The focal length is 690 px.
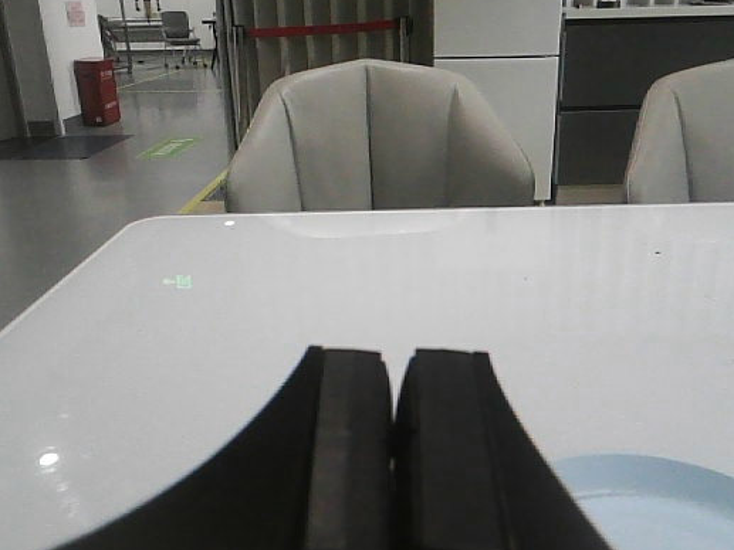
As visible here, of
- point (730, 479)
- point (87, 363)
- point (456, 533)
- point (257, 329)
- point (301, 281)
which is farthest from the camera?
point (301, 281)

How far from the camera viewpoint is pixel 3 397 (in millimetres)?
515

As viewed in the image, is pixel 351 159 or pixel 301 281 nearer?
pixel 301 281

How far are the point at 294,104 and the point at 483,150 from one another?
1.032 ft

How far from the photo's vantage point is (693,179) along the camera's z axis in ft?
3.389

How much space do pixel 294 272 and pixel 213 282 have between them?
3.14 inches

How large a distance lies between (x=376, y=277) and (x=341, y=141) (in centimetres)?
51.1

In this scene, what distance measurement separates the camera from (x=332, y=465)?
85 millimetres

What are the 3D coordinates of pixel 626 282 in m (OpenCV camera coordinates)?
(0.249, 0.008, 0.660)

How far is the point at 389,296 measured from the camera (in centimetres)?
64.9

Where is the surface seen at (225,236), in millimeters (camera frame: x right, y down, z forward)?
(-167, -46, 830)

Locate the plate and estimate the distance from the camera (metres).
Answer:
[710, 546], 0.352 metres

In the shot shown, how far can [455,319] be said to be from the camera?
59.9cm

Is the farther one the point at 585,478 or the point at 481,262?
the point at 481,262

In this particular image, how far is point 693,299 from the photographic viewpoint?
0.620m

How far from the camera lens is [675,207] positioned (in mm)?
879

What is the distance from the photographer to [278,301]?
0.652m

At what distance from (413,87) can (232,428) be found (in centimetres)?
81.7
